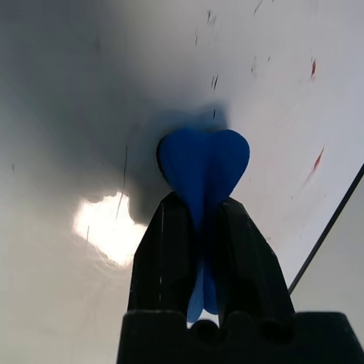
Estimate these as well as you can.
Depth estimate for the blue eraser at pixel (x=205, y=159), please. Give it in cm. Format: JSON
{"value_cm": 10.9}
In this picture, how far from the camera is the point at (x=320, y=58)? Give it in cm. Format: JSON
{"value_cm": 12.8}
Give an estimate of the distance between the point at (x=320, y=58) and the blue eraser at pixel (x=205, y=159). Give it in cm. Format: JSON
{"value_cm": 7.0}
What's the z-distance of the point at (x=117, y=21) from the camera? Give it in cm. Format: JSON
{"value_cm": 9.4}
The point at (x=42, y=206): less than 20 centimetres from camera? Format: JSON
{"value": true}
From the camera, how far is the point at (x=148, y=102)? Give it in cm. Format: JSON
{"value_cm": 10.9}
I'd like to know the distance between the point at (x=148, y=102) and the point at (x=81, y=122). Give it in cm. Format: JSON
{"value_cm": 2.5}
What is the distance between the camera and the point at (x=45, y=146)? Give it in cm. Format: JSON
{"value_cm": 10.2}
